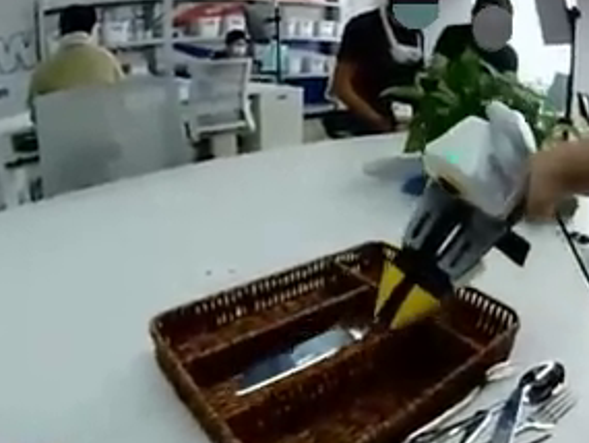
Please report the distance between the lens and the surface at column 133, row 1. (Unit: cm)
approximately 384.9 centimetres
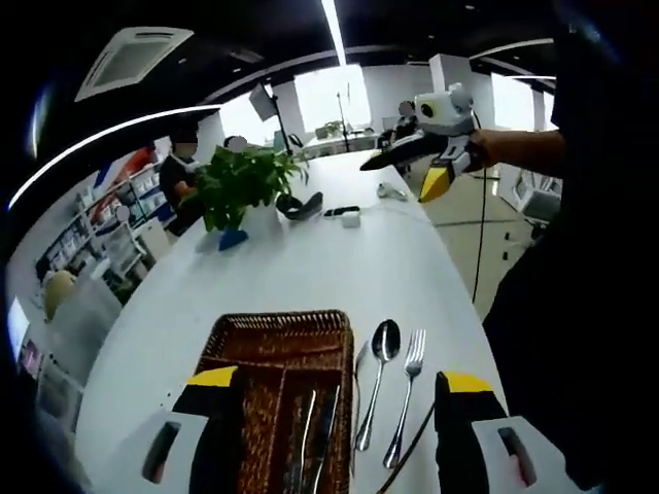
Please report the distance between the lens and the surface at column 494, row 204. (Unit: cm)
approximately 202.4 centimetres
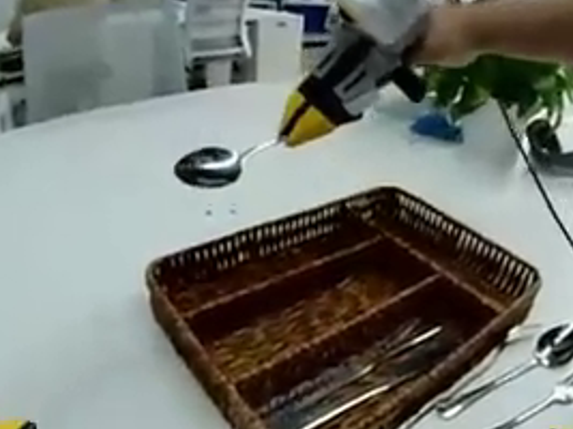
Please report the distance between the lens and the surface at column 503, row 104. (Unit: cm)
approximately 79.2 centimetres
